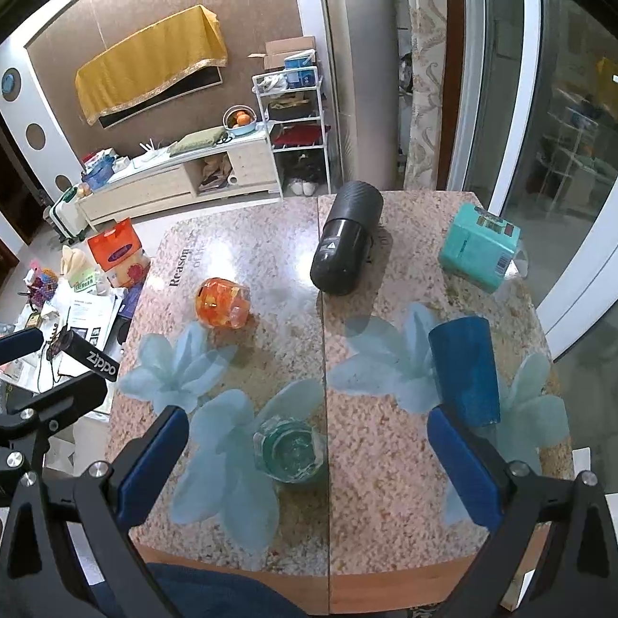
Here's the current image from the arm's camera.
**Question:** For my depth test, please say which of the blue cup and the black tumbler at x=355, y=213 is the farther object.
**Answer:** the black tumbler

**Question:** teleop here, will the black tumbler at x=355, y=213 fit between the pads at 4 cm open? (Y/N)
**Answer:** N

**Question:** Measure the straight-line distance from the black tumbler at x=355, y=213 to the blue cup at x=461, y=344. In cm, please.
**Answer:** about 21.9 cm

